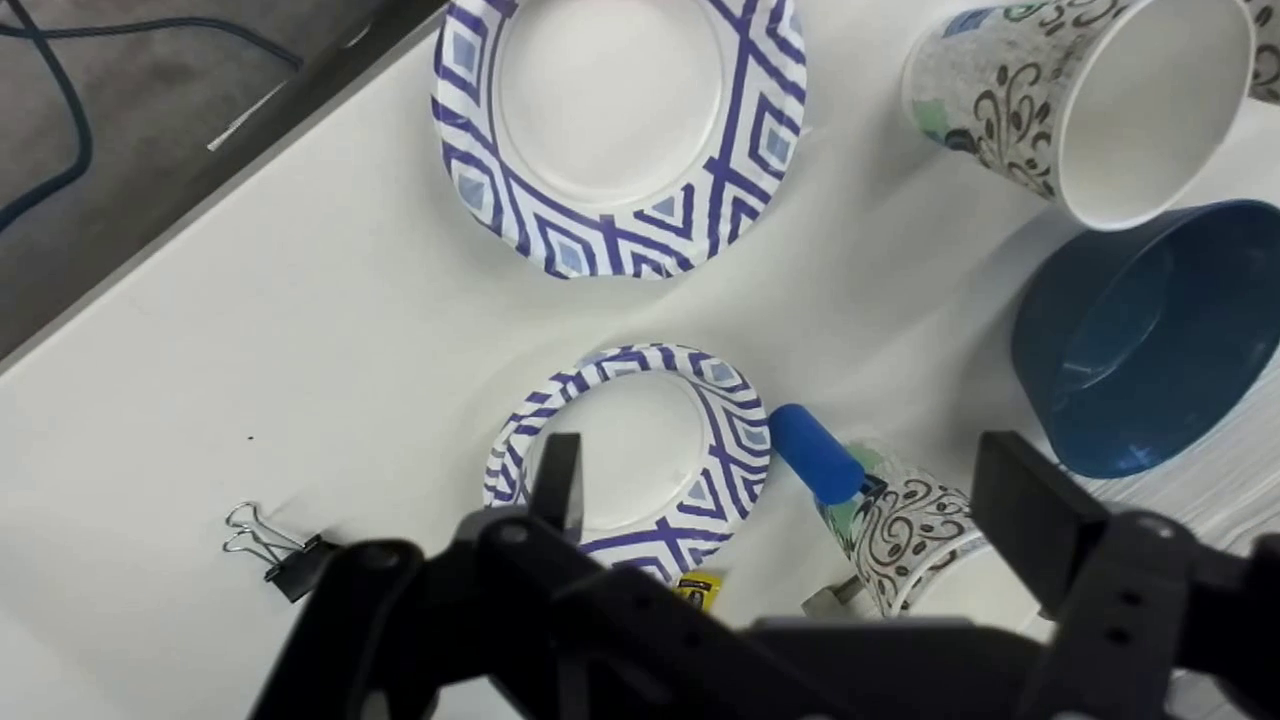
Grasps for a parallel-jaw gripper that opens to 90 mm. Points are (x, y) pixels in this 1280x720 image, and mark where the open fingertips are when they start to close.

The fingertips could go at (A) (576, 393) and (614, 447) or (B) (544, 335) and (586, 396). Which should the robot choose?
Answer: B

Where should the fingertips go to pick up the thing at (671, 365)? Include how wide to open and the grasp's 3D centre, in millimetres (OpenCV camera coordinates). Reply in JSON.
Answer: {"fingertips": [[575, 460], [661, 319]], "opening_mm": 90, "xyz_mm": [-14, 14, 383]}

